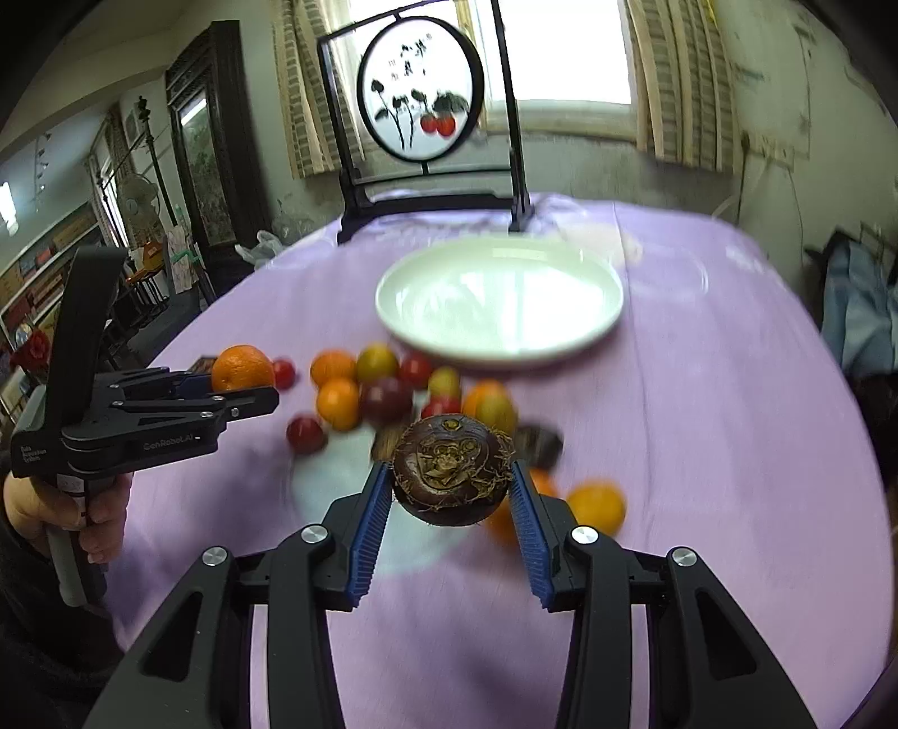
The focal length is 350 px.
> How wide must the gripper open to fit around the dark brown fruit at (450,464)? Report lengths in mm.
Around 39 mm across.
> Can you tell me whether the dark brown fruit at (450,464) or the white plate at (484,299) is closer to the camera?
Looks like the dark brown fruit.
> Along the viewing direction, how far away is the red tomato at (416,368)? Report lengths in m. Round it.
0.27 m.
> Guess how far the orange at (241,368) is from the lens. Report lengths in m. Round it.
I'd estimate 0.19 m.
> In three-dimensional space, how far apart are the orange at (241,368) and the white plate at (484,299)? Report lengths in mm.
Roughly 256 mm in a straight line.
